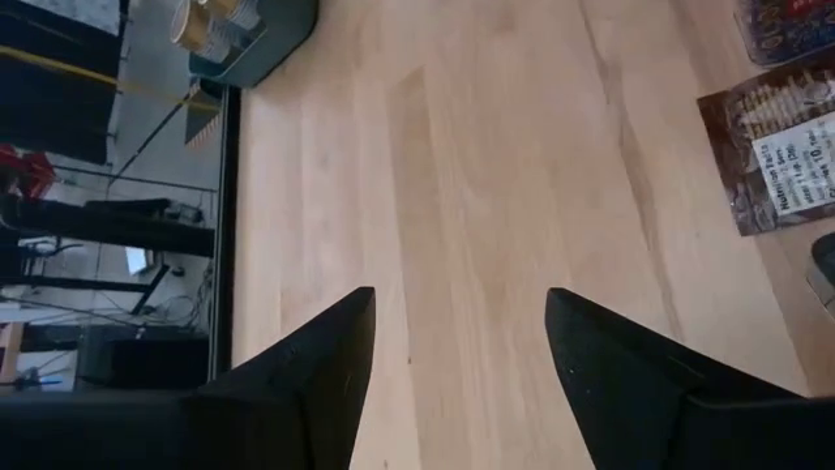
Lining the jaws up with the packet at <770, 118> requires a translation of 16 cm to the right and 4 cm up.
The axial distance from the jaws to the packet at <770, 118> is 12 cm.
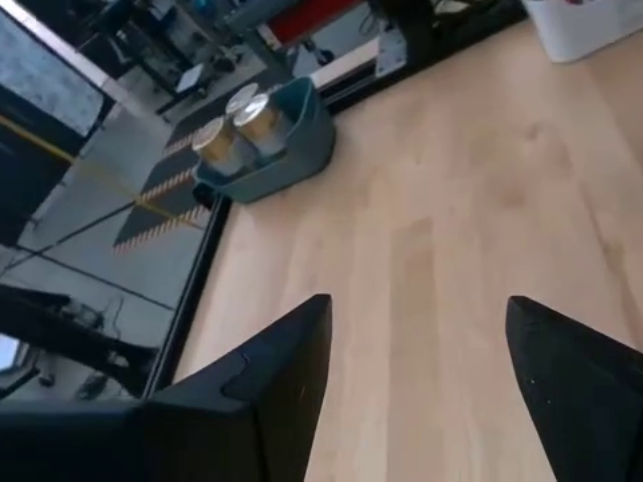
Lining the jaws up with the white plastic bin at <580, 24> requires a translation of 19 cm to the right and 12 cm up.
The axial distance from the jaws to the white plastic bin at <580, 24> is 38 cm.
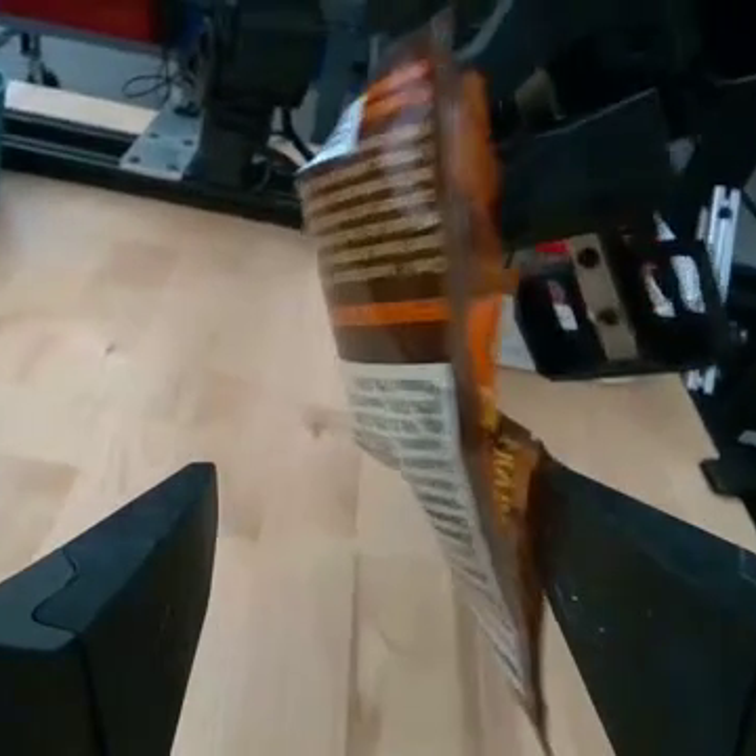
Lining the jaws up with the packet at <395, 185> requires a translation of 0 cm to the right and 5 cm up.
